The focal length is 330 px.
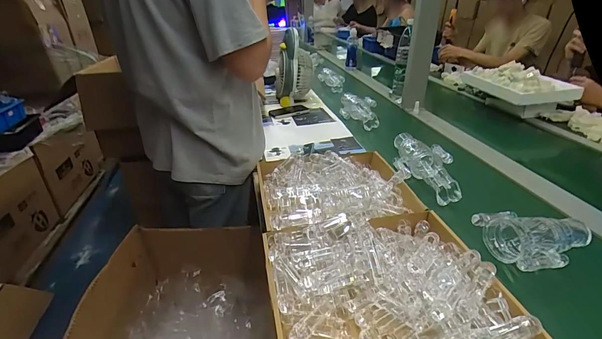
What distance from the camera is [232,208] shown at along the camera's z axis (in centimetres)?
99.4

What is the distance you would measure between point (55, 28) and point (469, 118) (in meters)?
2.42

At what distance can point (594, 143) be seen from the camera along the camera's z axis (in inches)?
40.33

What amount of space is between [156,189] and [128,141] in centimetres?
19.4

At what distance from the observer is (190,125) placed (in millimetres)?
747

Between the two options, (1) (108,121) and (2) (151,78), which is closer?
(2) (151,78)

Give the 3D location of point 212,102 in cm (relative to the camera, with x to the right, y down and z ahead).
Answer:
(-20.4, -15.2, 74.7)

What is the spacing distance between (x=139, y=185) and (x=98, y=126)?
0.24 meters

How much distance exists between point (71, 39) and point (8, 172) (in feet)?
3.75

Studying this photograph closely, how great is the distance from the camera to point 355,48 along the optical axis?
212.4cm

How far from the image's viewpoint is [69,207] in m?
1.91

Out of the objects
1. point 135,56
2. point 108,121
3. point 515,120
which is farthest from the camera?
point 515,120

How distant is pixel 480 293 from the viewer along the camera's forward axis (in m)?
0.44

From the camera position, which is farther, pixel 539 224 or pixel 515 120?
pixel 515 120

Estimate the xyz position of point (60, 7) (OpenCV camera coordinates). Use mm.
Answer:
(-1545, -1039, 2096)

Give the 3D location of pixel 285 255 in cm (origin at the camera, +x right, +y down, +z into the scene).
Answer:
(-2.3, 13.2, 50.0)

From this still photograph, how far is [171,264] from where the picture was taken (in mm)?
909

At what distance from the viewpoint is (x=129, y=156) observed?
44.87 inches

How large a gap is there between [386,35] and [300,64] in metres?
1.20

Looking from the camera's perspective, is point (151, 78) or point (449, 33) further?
point (449, 33)

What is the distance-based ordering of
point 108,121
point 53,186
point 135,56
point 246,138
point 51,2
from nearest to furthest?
point 135,56, point 246,138, point 108,121, point 53,186, point 51,2

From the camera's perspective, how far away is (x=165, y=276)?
927mm

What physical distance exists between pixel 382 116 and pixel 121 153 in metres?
0.96
